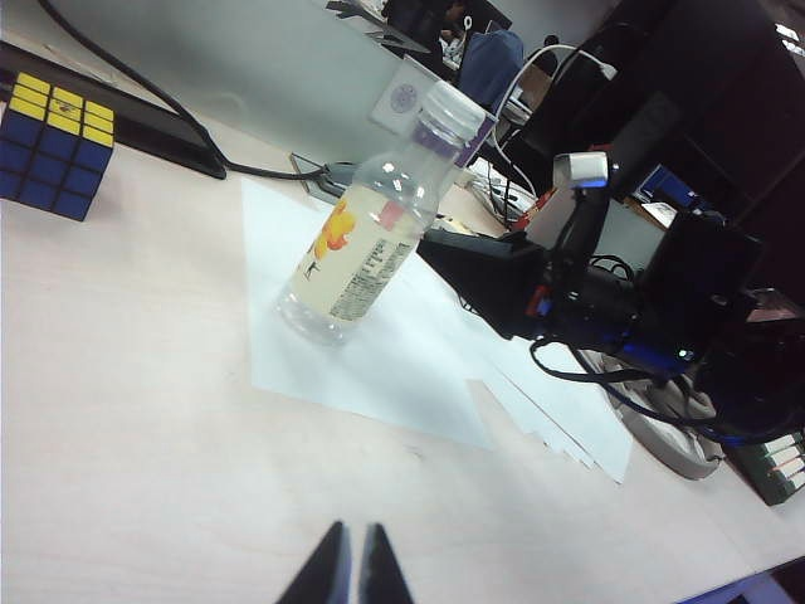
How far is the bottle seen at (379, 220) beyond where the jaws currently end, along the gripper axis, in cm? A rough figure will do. 30
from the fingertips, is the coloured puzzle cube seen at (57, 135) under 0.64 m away Yep.
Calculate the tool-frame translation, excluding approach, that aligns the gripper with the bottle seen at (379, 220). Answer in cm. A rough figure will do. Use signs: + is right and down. [-2, 6]
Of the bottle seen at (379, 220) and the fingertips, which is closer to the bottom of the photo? The fingertips.
